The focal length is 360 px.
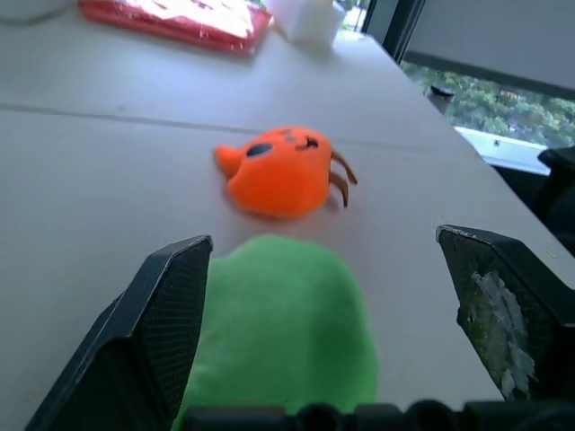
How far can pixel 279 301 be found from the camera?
141mm

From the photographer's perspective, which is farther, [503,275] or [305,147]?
[305,147]

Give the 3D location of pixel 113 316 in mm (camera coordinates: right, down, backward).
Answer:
(-30, 18, -63)

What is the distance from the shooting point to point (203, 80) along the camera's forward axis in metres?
0.342

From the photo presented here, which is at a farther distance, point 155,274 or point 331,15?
point 331,15

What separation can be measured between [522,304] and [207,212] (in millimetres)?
167

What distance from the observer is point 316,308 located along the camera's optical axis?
0.143 meters

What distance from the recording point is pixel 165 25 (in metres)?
0.396

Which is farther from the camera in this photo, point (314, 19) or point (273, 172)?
point (314, 19)

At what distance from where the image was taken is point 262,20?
0.504 m

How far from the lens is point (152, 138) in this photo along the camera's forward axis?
0.821 ft

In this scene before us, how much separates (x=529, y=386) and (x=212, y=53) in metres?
0.409

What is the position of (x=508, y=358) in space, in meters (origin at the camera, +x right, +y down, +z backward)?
(0.045, 0.029, -0.071)

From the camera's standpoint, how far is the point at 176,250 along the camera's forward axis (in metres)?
0.083

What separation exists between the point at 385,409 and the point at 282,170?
0.538ft

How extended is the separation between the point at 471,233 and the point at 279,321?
76mm

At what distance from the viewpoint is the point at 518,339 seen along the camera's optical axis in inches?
2.65
